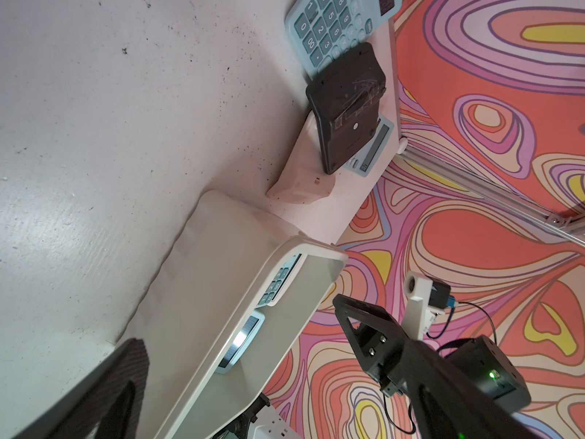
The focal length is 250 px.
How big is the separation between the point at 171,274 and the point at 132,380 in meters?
0.227

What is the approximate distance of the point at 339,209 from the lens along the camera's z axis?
66.1 centimetres

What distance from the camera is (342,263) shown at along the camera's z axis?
0.366 m

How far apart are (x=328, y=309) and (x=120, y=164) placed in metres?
0.746

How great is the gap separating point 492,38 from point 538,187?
0.409m

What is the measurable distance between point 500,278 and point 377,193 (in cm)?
39.2

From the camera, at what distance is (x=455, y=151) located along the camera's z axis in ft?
2.220

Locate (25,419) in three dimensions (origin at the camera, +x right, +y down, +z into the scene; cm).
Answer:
(-30.5, 21.3, 27.7)

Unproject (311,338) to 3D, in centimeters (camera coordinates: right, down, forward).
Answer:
(6.4, 37.3, 83.1)

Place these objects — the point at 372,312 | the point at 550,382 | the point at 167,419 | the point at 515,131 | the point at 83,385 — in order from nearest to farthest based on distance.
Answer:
the point at 83,385, the point at 167,419, the point at 372,312, the point at 515,131, the point at 550,382

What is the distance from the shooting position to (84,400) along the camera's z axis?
0.205 ft

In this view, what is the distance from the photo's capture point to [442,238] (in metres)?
0.735

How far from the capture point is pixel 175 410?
0.733ft

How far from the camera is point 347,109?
32.7 centimetres

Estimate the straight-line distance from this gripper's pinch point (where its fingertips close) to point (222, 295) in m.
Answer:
0.148

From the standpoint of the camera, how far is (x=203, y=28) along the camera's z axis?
205 millimetres

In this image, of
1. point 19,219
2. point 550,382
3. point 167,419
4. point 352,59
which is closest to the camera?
point 19,219

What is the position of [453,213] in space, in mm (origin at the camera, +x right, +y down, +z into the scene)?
(478, -17, 737)

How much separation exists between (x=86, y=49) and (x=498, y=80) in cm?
56.7

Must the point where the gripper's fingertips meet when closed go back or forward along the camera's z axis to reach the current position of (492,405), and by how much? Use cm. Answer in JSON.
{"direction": "back", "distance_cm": 3.0}

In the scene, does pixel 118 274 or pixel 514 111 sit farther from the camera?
pixel 514 111

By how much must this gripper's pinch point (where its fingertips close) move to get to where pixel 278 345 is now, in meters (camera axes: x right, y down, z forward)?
(-0.022, 0.145, 0.311)

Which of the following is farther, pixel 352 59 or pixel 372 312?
pixel 372 312

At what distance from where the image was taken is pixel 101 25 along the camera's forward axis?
6.31 inches

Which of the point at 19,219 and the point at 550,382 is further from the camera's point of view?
the point at 550,382

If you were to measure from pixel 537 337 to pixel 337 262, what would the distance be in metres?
0.614

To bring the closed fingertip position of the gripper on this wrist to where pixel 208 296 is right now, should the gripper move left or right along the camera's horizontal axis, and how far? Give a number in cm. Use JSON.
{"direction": "left", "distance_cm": 8.0}
